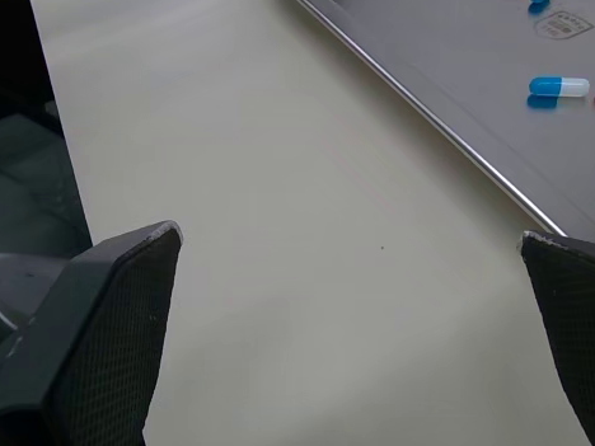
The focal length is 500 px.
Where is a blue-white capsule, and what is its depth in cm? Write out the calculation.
Position in the image: (544, 85)
Edge pixels: (529, 86), (589, 86)
Size in pixels = 589 - 529 = 60 px
Real size ≈ 2.3 cm
Depth = focal length * real size / size in pixels = 500 * 2.3 / 60 = 19.2 cm
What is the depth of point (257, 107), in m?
0.23
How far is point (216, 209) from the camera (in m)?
0.19
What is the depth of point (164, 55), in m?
0.28
